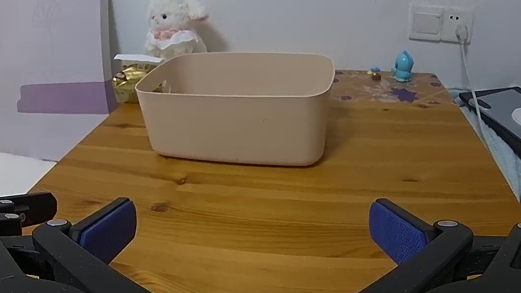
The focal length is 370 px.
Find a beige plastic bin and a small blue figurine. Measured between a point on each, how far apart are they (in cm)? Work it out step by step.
Beige plastic bin: at (255, 108), depth ≈ 47.8 cm
Small blue figurine: at (402, 68), depth ≈ 80.5 cm
Difference in the image plane ≈ 35.4 cm
Depth difference = 80.5 - 47.8 = 32.7 cm
Distance = sqrt(difference in the image plane^2 + depth difference^2) = sqrt(35.4^2 + 32.7^2) = 48.2 cm
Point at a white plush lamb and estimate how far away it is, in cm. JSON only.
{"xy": [174, 13], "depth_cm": 81.1}
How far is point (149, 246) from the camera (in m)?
0.395
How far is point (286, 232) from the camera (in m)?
0.412
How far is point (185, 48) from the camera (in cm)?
82.2
